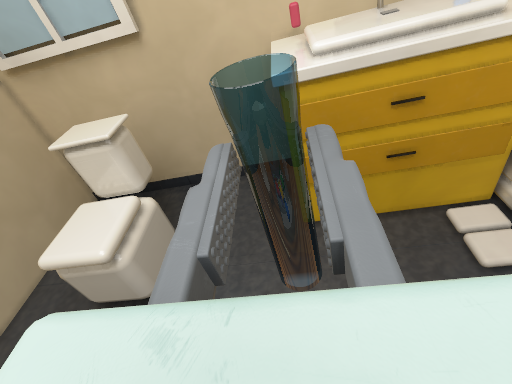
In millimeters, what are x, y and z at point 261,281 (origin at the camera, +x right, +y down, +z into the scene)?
(27, 442, 1333)

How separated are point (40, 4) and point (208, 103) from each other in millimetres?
932

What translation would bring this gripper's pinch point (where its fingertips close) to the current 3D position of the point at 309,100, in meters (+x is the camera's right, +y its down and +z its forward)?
(0.205, -0.335, 0.941)

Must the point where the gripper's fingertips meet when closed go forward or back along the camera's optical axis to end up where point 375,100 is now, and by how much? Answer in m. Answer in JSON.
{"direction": "forward", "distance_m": 0.918}

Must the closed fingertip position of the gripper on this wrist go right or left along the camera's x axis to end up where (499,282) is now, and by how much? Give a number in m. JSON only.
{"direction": "right", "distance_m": 0.026}

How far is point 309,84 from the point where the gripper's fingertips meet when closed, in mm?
998

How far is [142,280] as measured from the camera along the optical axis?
4.271ft

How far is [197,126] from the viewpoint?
1799mm

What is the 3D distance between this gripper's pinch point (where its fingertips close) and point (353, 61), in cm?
98.8

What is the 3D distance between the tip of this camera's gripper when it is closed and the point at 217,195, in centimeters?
5.4

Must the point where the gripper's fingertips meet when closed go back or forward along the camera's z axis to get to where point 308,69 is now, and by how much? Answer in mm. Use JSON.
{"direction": "forward", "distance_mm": 846}

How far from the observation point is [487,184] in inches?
51.42

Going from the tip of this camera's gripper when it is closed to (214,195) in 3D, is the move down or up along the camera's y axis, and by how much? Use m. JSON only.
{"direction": "down", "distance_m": 0.030}

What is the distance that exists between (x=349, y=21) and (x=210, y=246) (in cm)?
133.4

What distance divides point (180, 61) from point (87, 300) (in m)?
1.437

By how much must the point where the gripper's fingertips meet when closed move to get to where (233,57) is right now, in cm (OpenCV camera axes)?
(-13.3, -72.3, 137.8)

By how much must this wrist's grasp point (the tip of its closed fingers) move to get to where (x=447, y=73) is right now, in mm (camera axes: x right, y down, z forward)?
(691, -404, 854)

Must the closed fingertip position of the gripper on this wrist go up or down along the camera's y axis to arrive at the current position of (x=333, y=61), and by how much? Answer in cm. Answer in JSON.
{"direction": "up", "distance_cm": 43.5}

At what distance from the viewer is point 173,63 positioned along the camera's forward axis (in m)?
1.544

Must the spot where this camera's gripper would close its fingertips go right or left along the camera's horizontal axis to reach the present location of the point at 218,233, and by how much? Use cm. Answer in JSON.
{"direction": "left", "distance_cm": 1.9}
